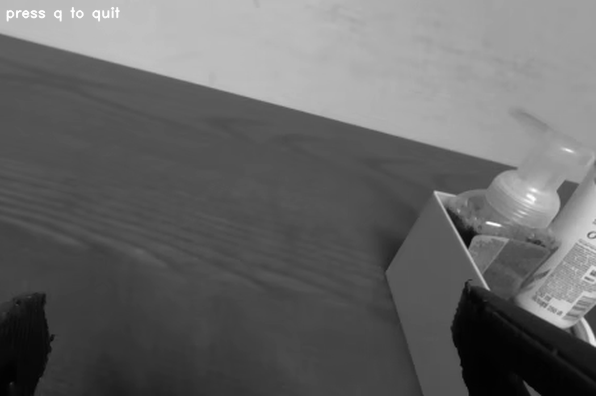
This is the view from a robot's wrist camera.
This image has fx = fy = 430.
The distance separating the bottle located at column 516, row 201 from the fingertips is 25.6 centimeters.
